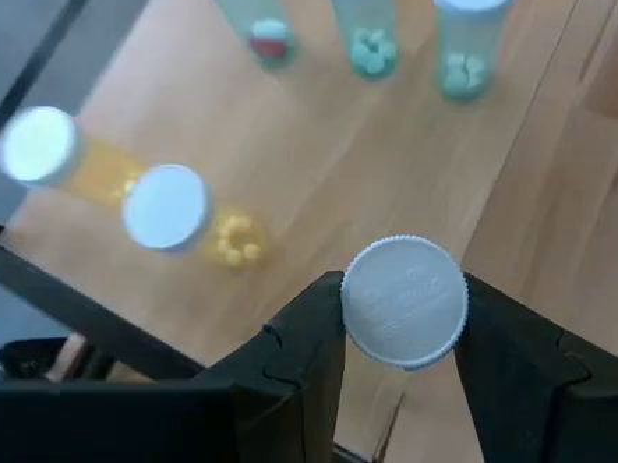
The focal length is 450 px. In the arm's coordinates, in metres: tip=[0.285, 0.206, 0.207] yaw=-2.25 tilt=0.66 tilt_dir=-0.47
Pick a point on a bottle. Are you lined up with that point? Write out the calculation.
Bottle: pixel (402, 303)
Where the gripper would land, going straight down: (406, 294)
Gap right in the image ≈ 0.001 m
Gap up in the image ≈ -0.004 m
Image right, in the arm's axes = (cos(yaw), sin(yaw)) = (cos(-2.25), sin(-2.25)) = (-0.628, -0.778)
Image up, in the arm's axes = (-sin(yaw), cos(yaw)) = (0.778, -0.628)
Move = gap right × image right + gap up × image up = 0.001 × (-0.628, -0.778) + (-0.004) × (0.778, -0.628) = (-0.004, 0.002) m
Goal = tip + move = (0.285, 0.206) + (-0.004, 0.002) = (0.281, 0.208) m
Length of the move = √((-0.004)² + 0.002²) = 0.004 m
Lined up (within 0.02 m)? 0.004 < 0.02, so yes
